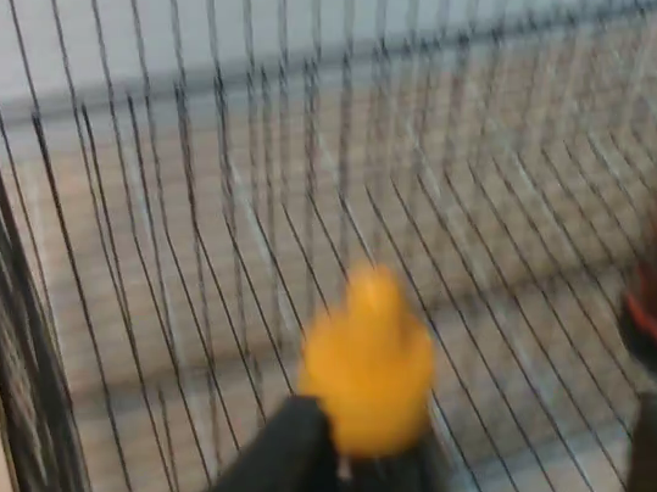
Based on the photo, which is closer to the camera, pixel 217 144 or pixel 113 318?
pixel 113 318

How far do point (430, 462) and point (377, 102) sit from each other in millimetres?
341

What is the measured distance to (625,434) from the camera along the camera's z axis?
470 millimetres

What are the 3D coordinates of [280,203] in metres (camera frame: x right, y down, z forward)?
(-0.024, -0.022, 0.579)

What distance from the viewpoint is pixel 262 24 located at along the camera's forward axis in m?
0.530

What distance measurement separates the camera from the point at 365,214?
572mm

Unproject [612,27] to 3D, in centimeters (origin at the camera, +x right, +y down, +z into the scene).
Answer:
(17.3, -13.4, 65.4)

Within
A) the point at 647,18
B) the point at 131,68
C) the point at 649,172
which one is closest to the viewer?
the point at 131,68

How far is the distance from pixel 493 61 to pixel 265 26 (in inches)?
7.02

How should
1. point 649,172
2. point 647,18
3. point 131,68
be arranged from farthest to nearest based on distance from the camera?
point 647,18 → point 649,172 → point 131,68

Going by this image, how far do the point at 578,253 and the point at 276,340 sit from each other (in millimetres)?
159

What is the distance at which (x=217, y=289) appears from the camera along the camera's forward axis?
21.21 inches

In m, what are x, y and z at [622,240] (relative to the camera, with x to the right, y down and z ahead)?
(0.151, -0.002, 0.554)

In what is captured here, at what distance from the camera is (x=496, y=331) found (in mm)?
513

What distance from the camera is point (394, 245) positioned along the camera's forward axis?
55.6cm

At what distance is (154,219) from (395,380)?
12.20 inches

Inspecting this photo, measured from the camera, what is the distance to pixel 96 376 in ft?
1.650

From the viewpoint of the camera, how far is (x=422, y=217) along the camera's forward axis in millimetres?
570

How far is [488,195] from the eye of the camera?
58.0 cm

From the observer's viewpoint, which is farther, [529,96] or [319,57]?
[529,96]

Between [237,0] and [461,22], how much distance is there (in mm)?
125

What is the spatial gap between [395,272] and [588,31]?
7.56 inches
